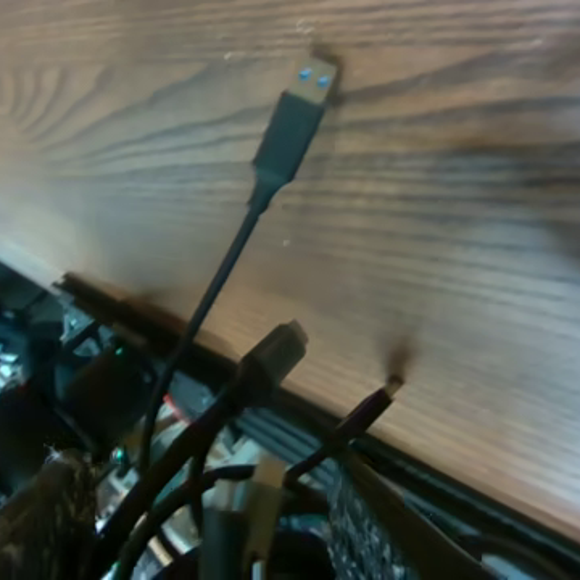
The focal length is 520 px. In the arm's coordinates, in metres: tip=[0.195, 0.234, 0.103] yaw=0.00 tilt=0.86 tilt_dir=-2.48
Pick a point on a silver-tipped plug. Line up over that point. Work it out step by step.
Silver-tipped plug: pixel (303, 94)
Going straight down, the gripper lands at: (494, 177)
Gap right in the picture ≈ -0.064 m
Gap up in the picture ≈ -0.001 m
Picture right, in the arm's axes = (cos(yaw), sin(yaw)) = (cos(0.00), sin(0.00)) = (1.000, 0.000)
Picture up, in the arm's axes = (-sin(yaw), cos(yaw)) = (0.000, 1.000)
Move = gap right · picture right + gap up · picture up = -0.064 · (1.000, 0.000) + (-0.001) · (0.000, 1.000) = (-0.064, -0.001) m
Goal = tip + move = (0.195, 0.234) + (-0.064, -0.001) = (0.131, 0.233) m
Distance to move = √((-0.064)² + (-0.001)²) = 0.064 m
Lined up before the move (within 0.02 m)? 0.064 ≥ 0.02, so no
